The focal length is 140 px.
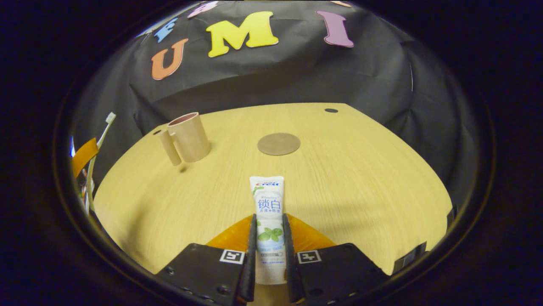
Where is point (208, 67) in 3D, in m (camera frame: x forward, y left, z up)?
(0.471, 0.315, 0.491)

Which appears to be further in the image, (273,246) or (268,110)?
(268,110)

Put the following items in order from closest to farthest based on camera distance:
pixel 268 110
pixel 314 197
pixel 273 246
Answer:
pixel 273 246 < pixel 314 197 < pixel 268 110

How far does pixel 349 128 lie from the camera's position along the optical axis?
33.5 cm

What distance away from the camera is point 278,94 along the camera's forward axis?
56.3cm

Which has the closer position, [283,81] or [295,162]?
[295,162]

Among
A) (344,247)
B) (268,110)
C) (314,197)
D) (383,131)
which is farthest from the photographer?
(268,110)

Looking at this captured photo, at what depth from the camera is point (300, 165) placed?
22.7 centimetres

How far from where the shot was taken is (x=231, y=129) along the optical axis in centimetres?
39.1

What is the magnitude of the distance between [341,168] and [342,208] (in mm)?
87

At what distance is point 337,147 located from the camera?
26.2 centimetres

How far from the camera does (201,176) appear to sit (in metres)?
0.225

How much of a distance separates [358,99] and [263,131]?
1.652 feet

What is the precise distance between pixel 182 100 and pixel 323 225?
0.831 m

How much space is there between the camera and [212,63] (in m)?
0.460

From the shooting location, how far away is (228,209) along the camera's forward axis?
164 millimetres

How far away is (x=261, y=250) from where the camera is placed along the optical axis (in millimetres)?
97

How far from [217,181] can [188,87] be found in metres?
0.658

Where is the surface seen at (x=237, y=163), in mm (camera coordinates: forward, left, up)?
(246, 65, -16)

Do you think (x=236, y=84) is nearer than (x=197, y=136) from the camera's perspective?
No

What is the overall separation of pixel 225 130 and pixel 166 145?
0.734ft

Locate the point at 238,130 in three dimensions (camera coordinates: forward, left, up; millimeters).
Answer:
(380, 97, 85)

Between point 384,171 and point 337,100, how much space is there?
0.492 meters
